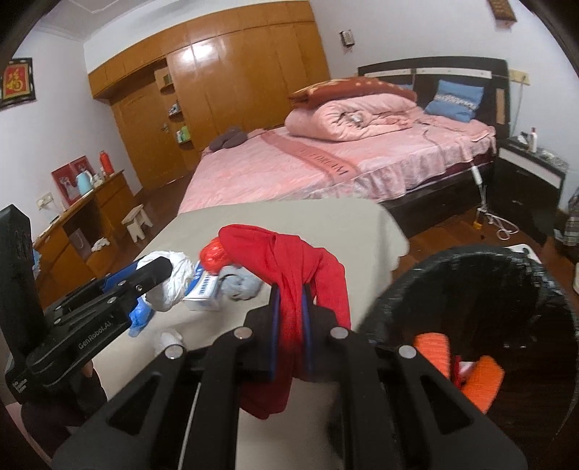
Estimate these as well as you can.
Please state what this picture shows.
The picture shows black robotic arms working over a pale table in a bedroom, with a red cloth in the centre and a black-lined bin on the right.

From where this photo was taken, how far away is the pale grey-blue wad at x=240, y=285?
~28.5 cm

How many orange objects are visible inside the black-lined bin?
Two orange objects are visible inside the bin.

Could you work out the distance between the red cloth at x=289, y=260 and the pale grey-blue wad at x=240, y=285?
~17.4 cm

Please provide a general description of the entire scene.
Black robotic arms extend over a pale table that holds several small items, including a crumpled white wad and a red cloth, while a black-lined bin stands to the right. Behind the table is a bed with pink bedding and a dark headboard. Wooden cabinetry lines the back wall, and a wooden desk stands on the left.

